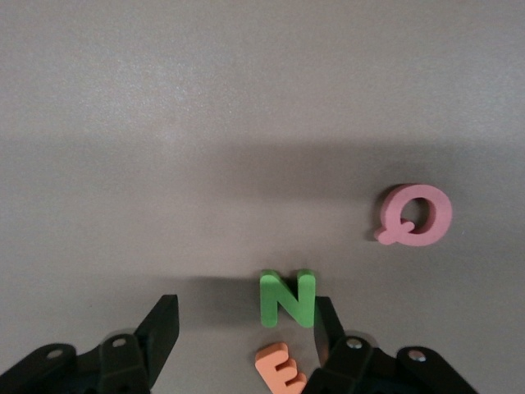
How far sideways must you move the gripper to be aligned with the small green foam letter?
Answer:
Right: 1.6 centimetres
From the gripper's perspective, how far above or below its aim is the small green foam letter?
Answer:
Up: 1.2 centimetres
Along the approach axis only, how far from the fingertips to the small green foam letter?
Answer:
0.7 centimetres
